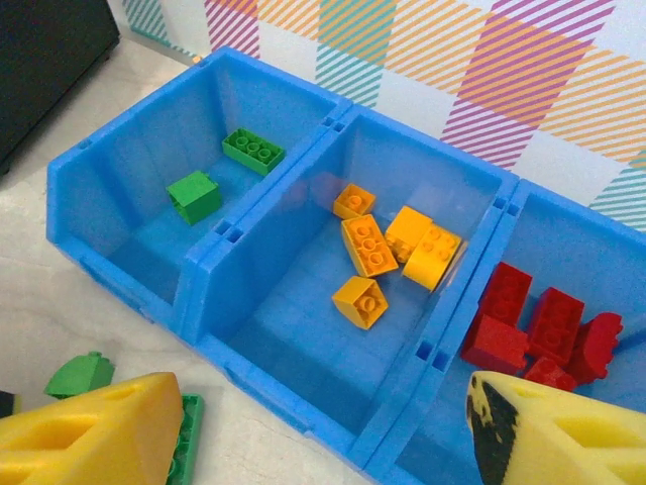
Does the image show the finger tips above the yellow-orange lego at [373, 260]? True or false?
False.
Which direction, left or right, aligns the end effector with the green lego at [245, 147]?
left
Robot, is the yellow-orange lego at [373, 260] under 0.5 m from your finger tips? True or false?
True.
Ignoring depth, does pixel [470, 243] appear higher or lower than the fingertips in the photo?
Higher.
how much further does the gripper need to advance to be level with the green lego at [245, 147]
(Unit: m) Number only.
0.377
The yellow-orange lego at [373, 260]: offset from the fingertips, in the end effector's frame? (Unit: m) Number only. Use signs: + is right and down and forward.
0.049, 0.106, 0.260
